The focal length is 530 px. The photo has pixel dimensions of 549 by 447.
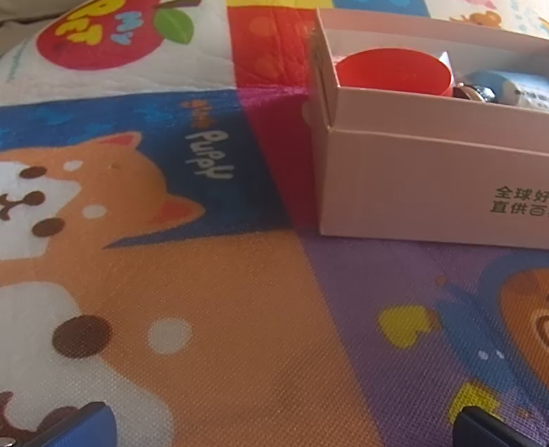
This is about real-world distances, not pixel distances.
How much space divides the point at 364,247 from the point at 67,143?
8.08 inches

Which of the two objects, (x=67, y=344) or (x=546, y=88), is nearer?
(x=67, y=344)

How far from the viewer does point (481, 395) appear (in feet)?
0.532

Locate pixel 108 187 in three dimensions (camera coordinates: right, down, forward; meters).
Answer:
(-0.088, -0.020, 0.273)

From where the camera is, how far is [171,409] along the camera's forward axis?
15.7cm

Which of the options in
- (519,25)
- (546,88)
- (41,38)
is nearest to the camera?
(546,88)

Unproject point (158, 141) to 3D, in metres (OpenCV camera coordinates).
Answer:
(-0.072, -0.052, 0.320)

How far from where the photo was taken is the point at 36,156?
0.306 m

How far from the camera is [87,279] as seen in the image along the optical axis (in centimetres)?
20.9

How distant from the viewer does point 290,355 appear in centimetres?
17.8

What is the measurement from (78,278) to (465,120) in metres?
0.171

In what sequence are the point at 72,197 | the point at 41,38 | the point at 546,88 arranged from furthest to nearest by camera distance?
the point at 41,38, the point at 546,88, the point at 72,197

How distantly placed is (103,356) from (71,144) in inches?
7.42

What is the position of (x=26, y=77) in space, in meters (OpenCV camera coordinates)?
(-0.196, -0.120, 0.377)

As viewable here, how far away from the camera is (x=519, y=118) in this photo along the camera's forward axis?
0.652 feet

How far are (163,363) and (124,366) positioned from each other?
14mm

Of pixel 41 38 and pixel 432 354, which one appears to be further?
pixel 41 38

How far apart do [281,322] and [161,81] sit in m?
0.264

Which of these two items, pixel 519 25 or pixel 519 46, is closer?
pixel 519 46

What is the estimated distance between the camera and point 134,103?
374mm

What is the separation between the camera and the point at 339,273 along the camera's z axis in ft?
0.706

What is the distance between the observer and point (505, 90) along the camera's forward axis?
31.1 centimetres

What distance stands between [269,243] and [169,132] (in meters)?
0.136
